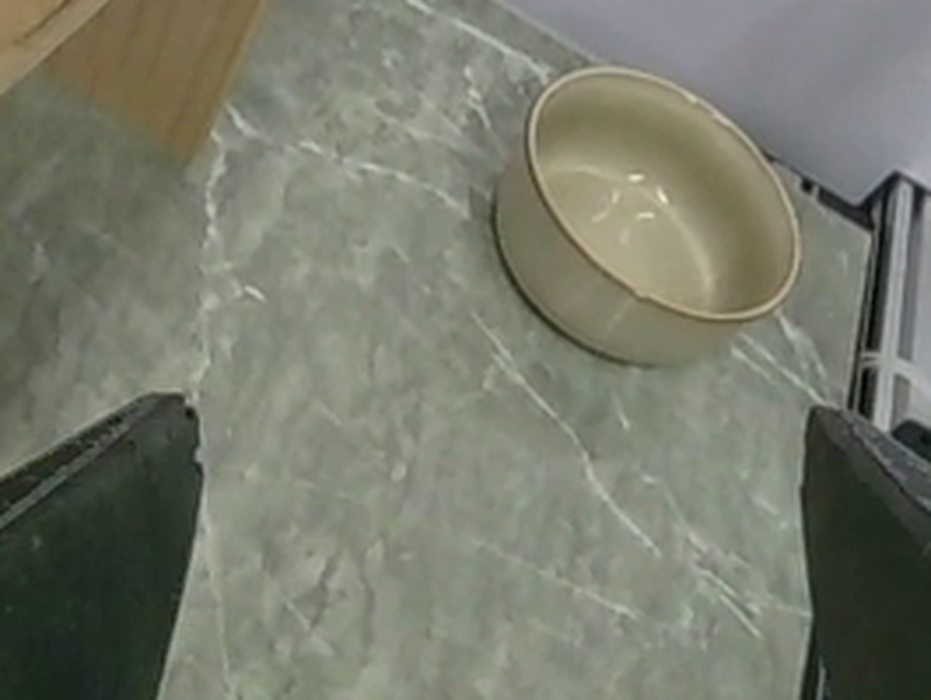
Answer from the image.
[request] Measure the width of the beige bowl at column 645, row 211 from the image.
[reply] Side to side, the width of the beige bowl at column 645, row 211 is about 14.2 cm.
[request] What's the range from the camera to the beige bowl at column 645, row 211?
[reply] The image puts the beige bowl at column 645, row 211 at a depth of 69.0 cm.
